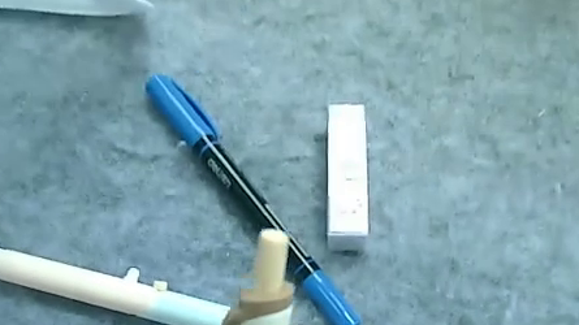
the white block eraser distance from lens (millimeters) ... 238
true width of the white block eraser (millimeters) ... 15
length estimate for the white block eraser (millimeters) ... 61
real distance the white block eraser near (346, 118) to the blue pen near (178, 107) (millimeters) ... 71
